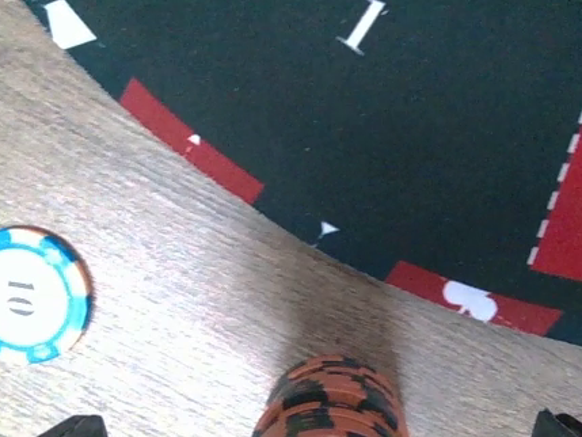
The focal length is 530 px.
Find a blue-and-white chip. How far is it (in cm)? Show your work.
Pixel: (22, 285)
Endpoints: (22, 228), (22, 361)
Size in pixels = 361 − 228 = 133 px
True size ≈ 3.9 cm
Distance from the camera = focal length × true size ÷ size in pixels = 530 × 3.9 ÷ 133 = 15.5 cm
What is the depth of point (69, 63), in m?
0.140
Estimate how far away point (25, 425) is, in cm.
16.2
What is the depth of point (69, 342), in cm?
15.3
